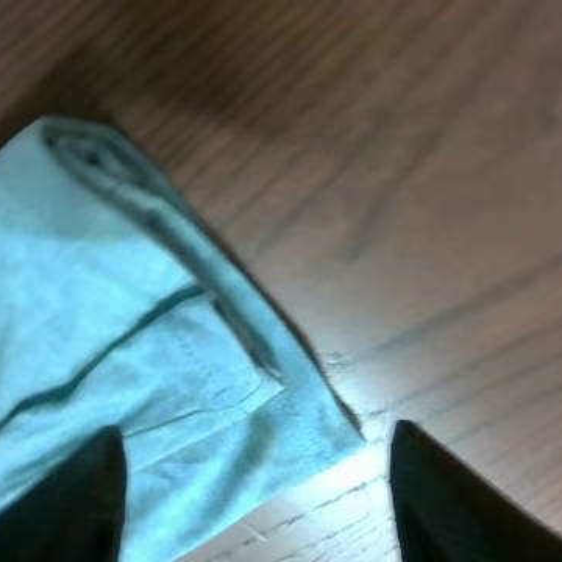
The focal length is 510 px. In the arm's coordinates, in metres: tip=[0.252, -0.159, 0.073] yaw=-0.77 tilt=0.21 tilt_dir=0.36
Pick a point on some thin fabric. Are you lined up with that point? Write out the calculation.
Thin fabric: at (52, 317)
Spot straight below the gripper: (233, 322)
Offset right in the image ≈ -0.061 m
Offset up in the image ≈ 0.003 m
Image right, in the arm's axes = (cos(yaw), sin(yaw)) = (cos(-0.77), sin(-0.77)) = (0.718, -0.696)
Image up, in the arm's axes = (-sin(yaw), cos(yaw)) = (0.696, 0.718)
Move = offset right × image right + offset up × image up = -0.061 × (0.718, -0.696) + 0.003 × (0.696, 0.718) = (-0.042, 0.045) m
New position = tip + move = (0.252, -0.159) + (-0.042, 0.045) = (0.210, -0.114) m
Distance to move = √((-0.042)² + 0.045²) = 0.062 m
Lined up (within 0.02 m)? 0.062 ≥ 0.02, so no
